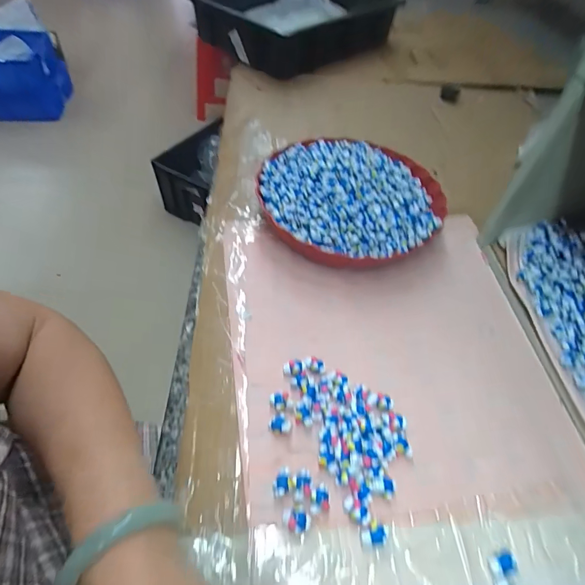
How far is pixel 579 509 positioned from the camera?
306 millimetres

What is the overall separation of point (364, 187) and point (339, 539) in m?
0.37

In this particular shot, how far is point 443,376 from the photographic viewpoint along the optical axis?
378 mm

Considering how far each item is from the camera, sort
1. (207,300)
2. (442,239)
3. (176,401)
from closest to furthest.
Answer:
(176,401), (207,300), (442,239)

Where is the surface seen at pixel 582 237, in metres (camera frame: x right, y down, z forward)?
(0.340, -0.064, 0.433)

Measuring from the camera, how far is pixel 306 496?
28.7 cm

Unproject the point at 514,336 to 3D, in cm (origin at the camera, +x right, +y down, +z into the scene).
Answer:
(24.1, 4.7, 40.0)

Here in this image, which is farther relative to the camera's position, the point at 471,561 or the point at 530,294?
the point at 530,294

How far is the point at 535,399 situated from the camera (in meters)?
0.36

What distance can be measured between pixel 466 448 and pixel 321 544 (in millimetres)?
155

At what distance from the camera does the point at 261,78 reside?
2.700ft

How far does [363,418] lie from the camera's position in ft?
1.07

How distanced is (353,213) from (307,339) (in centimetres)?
15.9

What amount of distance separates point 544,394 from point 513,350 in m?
0.05

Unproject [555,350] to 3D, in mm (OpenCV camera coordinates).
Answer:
(274, 60, 385)

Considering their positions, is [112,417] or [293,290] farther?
[293,290]

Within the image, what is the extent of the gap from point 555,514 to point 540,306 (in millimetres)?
213

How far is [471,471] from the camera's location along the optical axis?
12.64 inches

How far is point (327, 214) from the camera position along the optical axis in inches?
17.29

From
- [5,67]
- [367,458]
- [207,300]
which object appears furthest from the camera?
[5,67]

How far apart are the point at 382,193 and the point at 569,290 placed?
23.9 centimetres

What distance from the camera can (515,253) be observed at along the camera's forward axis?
0.47 metres

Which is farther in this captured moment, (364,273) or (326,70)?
(326,70)
